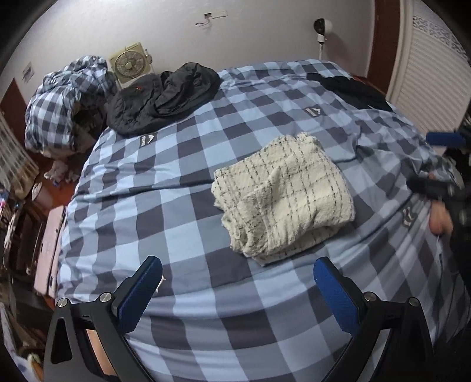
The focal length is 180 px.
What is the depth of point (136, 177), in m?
0.509
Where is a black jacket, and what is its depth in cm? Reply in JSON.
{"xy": [156, 101], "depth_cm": 65.0}
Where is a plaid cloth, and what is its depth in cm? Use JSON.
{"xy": [224, 317], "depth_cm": 28.9}
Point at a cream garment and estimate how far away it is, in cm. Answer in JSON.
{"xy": [283, 199], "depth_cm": 31.7}
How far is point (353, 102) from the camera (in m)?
0.604
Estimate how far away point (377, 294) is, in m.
0.263
